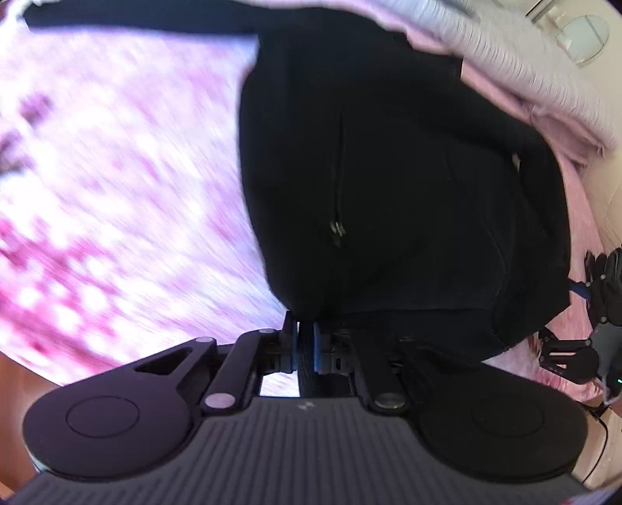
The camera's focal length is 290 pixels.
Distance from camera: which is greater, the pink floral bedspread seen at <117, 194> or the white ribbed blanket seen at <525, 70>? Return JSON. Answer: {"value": "white ribbed blanket"}
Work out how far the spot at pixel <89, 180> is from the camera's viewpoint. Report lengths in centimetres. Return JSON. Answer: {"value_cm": 16.3}
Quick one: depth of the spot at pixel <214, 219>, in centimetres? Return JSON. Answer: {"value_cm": 19.3}
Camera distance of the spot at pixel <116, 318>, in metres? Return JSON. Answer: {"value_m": 0.153}
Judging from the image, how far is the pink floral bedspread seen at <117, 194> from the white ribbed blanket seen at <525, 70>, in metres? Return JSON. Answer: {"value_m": 0.973}
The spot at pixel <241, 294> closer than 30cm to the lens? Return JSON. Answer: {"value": true}
